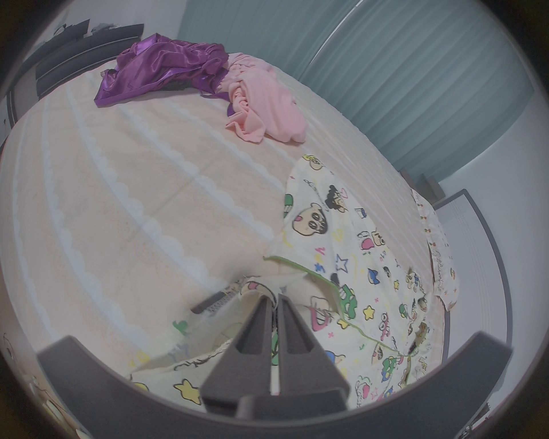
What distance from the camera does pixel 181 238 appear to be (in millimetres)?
124

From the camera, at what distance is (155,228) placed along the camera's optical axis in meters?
0.116

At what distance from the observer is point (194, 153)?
0.172 m

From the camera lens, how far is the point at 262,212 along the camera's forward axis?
177mm

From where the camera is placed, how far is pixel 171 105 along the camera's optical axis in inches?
7.46

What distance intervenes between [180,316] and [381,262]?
31.9 cm

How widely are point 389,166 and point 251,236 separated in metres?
1.072

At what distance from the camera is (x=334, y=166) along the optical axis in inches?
12.99

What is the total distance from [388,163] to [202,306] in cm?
122.6

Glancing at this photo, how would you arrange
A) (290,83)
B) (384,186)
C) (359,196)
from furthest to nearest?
(290,83) → (384,186) → (359,196)

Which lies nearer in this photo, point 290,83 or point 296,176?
point 296,176

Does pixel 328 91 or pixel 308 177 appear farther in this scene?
pixel 328 91

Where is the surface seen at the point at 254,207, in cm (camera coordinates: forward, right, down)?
(17.6, -2.2, -1.4)

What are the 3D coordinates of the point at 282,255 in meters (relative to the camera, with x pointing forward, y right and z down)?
(0.142, 0.009, 0.034)

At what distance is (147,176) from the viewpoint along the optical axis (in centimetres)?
13.0

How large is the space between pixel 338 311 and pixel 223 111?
37.9 centimetres

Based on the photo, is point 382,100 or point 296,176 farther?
point 382,100

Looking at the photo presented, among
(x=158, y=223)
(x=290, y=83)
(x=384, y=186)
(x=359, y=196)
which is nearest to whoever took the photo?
(x=158, y=223)

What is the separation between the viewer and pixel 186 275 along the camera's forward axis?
11.2 cm

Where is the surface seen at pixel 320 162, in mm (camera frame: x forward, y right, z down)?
(287, 96, -118)

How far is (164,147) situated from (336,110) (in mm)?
1072

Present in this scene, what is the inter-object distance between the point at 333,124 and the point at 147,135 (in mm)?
642

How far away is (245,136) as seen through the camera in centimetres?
22.4
